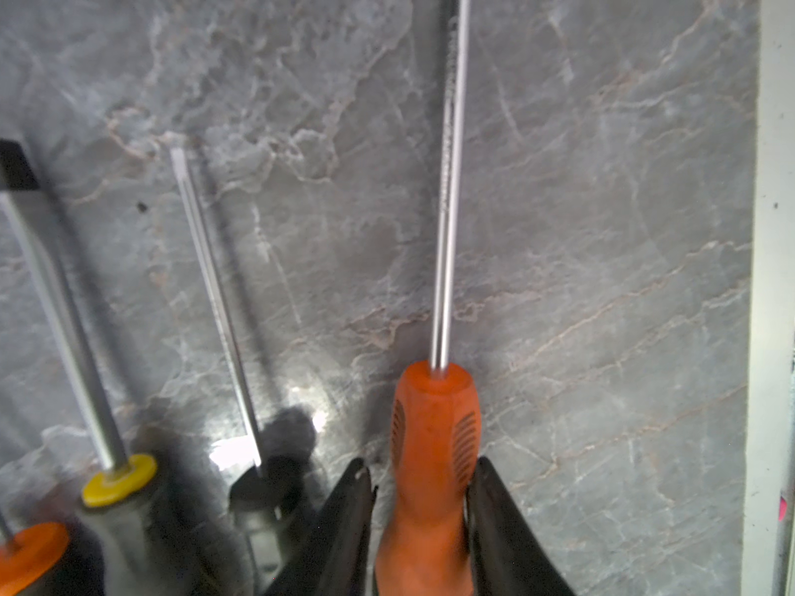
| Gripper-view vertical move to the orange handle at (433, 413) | up |
